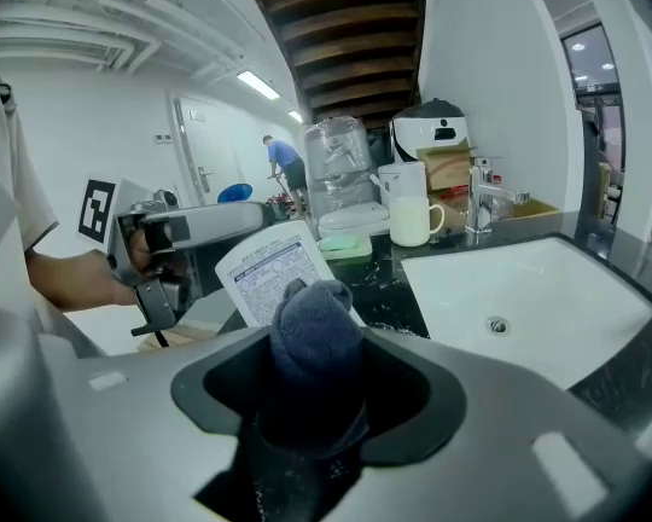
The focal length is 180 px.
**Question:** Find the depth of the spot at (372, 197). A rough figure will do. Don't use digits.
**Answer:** one hundred thirty centimetres

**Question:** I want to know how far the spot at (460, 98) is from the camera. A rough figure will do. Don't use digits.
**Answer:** eighty-eight centimetres

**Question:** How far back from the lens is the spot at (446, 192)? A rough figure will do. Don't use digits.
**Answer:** ninety-one centimetres

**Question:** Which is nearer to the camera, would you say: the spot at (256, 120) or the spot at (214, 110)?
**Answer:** the spot at (214, 110)

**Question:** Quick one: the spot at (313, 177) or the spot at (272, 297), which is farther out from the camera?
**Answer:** the spot at (313, 177)

